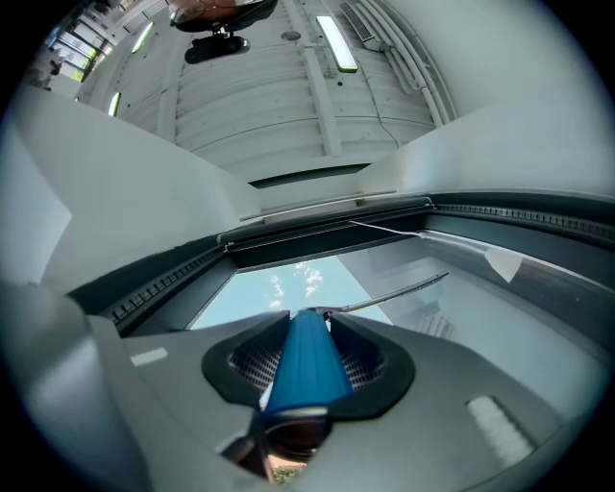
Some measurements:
The distance from the camera to the spot at pixel (284,113) is 117 cm.
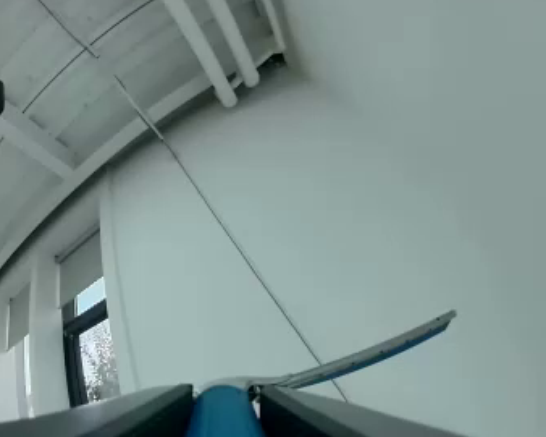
The distance from the camera to the spot at pixel (144,177) is 138 cm.
